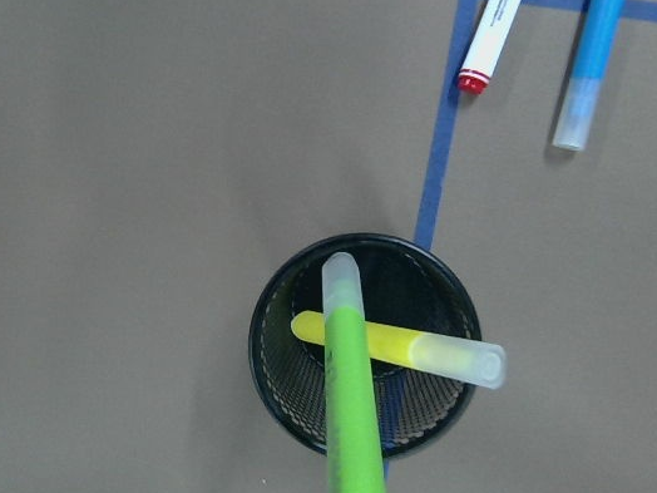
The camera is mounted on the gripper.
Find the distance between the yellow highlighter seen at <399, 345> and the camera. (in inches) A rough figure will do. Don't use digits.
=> Nine inches.
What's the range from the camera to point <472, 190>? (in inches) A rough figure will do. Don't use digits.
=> Twelve inches.
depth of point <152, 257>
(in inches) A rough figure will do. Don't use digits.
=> Thirteen inches.
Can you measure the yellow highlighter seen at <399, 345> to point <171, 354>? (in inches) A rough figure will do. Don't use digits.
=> Six inches.
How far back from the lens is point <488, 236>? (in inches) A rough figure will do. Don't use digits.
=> Twelve inches.
